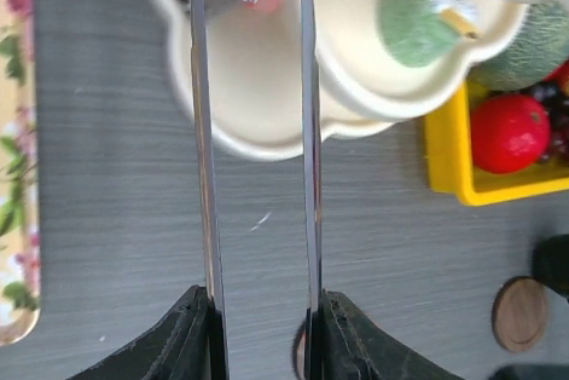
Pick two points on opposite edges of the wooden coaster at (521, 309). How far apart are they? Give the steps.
Physical span ~ 8.8 cm
Opposite edges: (520, 277), (520, 351)
Span in the image = 351 - 277 = 74 px
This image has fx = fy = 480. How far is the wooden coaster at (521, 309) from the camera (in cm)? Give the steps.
Distance from the camera = focal length * physical span / span in the image = 480 * 8.8 / 74 = 57.1 cm
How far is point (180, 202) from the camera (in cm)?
38.3
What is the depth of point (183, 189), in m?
0.383
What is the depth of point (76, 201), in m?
0.350
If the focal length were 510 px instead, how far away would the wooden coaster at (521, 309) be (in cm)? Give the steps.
Distance from the camera = focal length * physical span / span in the image = 510 * 8.8 / 74 = 60.6 cm
